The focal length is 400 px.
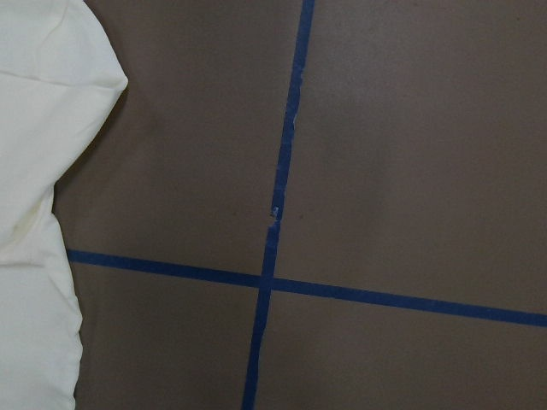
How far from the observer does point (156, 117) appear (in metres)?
0.33

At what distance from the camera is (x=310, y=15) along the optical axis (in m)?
0.33

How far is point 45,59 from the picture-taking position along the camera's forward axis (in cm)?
33.2

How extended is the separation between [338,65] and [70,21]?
0.752 ft

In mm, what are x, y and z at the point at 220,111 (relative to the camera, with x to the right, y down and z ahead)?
(-45, -77, 327)

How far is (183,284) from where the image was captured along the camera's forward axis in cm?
32.2

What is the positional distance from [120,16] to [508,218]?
1.190 feet

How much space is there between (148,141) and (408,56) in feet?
0.74

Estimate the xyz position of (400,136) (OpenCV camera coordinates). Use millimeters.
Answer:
(103, -56, 325)

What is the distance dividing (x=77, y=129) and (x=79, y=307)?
14.4 cm

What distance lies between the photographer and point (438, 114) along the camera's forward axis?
325 millimetres

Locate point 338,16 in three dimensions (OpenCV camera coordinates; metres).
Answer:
(0.053, -0.156, 0.329)

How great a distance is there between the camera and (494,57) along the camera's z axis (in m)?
0.33

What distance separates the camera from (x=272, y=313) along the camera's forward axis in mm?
321

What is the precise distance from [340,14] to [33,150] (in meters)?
0.28

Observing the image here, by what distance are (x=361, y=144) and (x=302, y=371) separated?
0.19 meters

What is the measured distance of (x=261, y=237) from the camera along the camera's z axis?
12.72 inches

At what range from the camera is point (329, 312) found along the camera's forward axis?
0.32 metres
